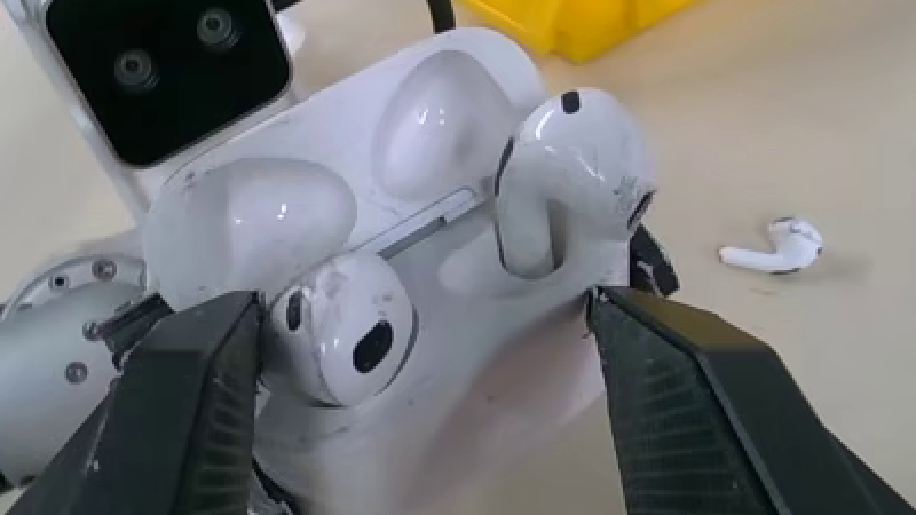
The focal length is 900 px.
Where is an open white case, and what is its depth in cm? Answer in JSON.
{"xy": [445, 387], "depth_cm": 11.3}
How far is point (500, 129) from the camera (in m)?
0.121
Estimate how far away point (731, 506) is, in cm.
6.6
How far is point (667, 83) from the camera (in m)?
0.377
